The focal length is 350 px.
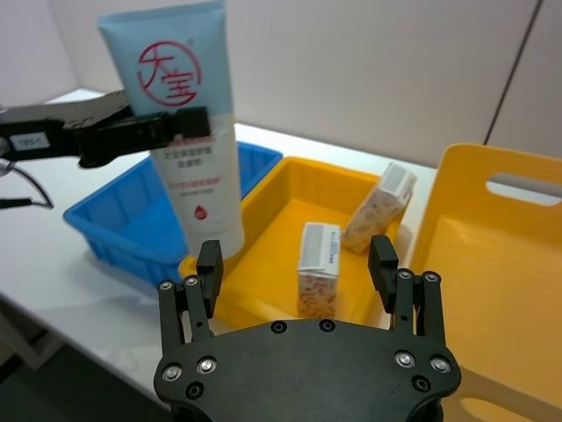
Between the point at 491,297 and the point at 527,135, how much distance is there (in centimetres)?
23.4

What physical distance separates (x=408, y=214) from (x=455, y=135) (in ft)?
0.46

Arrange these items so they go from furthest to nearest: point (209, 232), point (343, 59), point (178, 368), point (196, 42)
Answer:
point (343, 59) > point (209, 232) > point (196, 42) > point (178, 368)

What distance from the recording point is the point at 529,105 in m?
0.43

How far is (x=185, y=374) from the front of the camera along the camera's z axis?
0.11m

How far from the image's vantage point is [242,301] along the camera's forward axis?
305mm

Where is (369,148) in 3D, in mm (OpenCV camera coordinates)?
(148, -105, 589)

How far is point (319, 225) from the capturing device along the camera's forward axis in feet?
1.06

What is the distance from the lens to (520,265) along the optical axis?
39.2 cm

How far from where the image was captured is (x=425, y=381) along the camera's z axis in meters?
0.10

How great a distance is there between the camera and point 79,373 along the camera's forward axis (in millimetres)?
938

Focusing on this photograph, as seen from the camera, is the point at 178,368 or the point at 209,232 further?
the point at 209,232

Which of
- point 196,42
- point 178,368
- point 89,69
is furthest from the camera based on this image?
point 89,69

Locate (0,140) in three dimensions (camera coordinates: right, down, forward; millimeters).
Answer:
(-177, -44, 214)

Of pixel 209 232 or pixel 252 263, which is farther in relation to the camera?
pixel 252 263

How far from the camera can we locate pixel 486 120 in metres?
0.47

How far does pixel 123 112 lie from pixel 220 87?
6.2cm

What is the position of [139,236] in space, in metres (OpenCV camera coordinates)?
(-0.198, 0.036, 0.474)

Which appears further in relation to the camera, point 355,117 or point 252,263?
point 355,117

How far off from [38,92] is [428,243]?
35.63 inches

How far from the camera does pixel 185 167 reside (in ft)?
0.74

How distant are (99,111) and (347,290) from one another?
29.5 cm

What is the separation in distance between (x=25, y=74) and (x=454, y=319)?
3.138 feet
